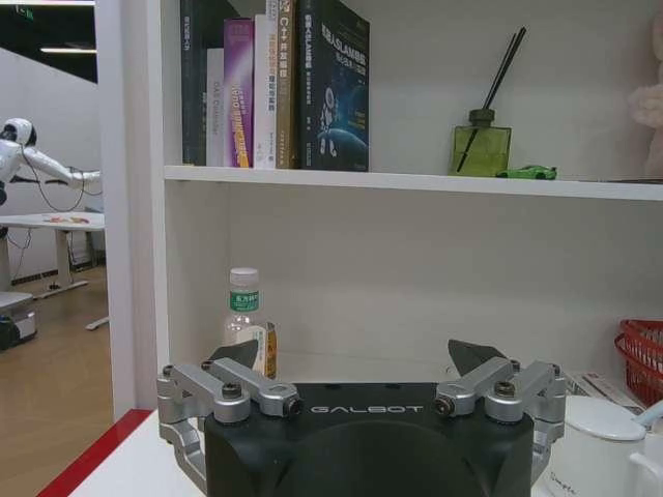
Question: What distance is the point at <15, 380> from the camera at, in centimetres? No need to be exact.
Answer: Looks like 215 centimetres.

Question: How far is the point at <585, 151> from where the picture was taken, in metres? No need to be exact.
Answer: I'd say 0.69 metres.

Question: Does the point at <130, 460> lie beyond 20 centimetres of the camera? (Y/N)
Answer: Y

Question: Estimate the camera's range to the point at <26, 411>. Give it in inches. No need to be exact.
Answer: Approximately 74 inches.

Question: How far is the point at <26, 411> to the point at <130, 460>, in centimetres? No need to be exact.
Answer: Straight line: 190 centimetres.

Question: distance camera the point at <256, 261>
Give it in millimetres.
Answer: Maybe 784 millimetres.

